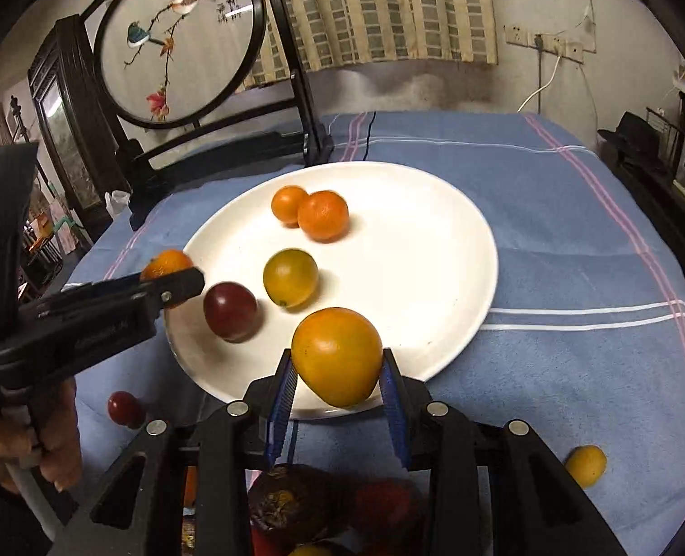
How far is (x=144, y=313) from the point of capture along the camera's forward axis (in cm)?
9.3

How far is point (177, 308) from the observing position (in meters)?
0.186

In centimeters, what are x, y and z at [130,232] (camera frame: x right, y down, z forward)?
(-36.9, -8.3, 37.9)

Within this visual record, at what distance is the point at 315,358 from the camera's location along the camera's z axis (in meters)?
0.106

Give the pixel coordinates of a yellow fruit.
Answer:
(586, 465)

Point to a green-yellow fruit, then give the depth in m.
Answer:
[290,278], 0.178 m

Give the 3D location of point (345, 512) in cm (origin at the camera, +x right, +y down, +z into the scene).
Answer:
(0.2, 10.7, 9.4)

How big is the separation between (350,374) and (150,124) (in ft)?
1.506

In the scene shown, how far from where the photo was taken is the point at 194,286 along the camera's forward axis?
156 millimetres

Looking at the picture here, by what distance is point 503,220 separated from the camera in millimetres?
229

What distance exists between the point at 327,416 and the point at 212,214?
12.38 inches

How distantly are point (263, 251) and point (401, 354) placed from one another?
0.160 metres

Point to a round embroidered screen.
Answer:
(179, 52)

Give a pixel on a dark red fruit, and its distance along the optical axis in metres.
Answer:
[230, 312], 0.164 metres

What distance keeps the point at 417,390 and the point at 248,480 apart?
0.384 ft

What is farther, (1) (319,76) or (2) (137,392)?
(1) (319,76)

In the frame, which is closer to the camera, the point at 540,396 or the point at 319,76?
the point at 540,396

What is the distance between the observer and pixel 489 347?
15.3 cm

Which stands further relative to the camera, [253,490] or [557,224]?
[557,224]

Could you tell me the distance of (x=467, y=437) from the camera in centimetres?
6.0

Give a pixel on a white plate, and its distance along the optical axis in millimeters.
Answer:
(427, 232), 221 millimeters

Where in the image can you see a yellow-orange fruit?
(337, 356)

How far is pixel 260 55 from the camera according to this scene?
64.4cm
